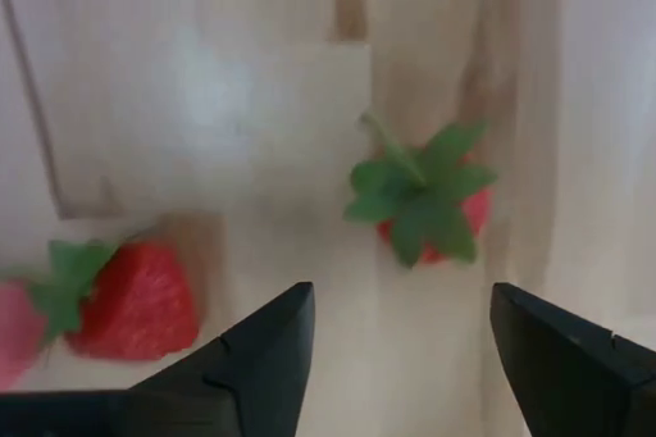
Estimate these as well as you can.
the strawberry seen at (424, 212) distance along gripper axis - 1.0 inches
